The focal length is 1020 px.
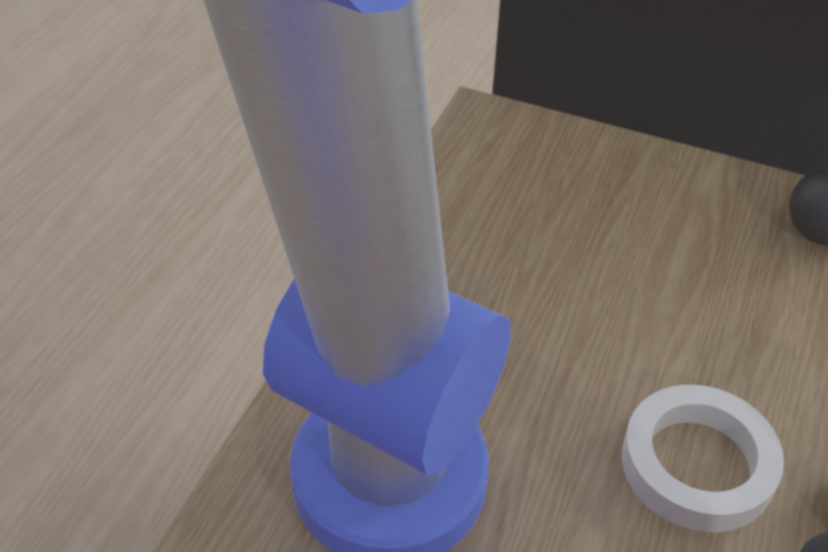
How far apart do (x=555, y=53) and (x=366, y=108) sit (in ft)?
2.71

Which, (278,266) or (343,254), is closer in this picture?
(343,254)

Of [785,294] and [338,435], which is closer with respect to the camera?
[338,435]

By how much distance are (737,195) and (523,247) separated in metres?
0.22

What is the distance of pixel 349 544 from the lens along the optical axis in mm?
678

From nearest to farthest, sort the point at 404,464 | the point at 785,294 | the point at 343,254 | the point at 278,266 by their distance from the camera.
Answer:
the point at 343,254 < the point at 404,464 < the point at 785,294 < the point at 278,266

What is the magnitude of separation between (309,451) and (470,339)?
0.644 ft

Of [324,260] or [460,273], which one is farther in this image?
[460,273]

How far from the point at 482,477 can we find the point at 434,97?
1.75 m

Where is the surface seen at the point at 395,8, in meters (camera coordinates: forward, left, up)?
(0.343, 0.006, 0.090)

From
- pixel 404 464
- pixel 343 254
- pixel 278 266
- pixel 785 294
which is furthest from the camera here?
pixel 278 266

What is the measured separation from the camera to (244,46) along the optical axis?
37.8 centimetres

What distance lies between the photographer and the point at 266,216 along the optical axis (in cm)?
208.6

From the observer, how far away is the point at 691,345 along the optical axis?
835mm

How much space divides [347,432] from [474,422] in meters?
0.08

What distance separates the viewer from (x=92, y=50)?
2.48 meters

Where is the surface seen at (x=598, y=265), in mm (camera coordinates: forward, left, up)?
(896, -162, 9)

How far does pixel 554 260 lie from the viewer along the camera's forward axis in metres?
0.90

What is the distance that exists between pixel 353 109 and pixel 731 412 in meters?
0.47

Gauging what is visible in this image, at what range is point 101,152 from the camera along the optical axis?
2218mm

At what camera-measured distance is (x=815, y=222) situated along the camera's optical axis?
0.88 meters

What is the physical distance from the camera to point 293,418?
30.70 inches

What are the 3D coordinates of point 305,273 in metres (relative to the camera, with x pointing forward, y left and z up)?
(0.506, 0.054, 0.001)
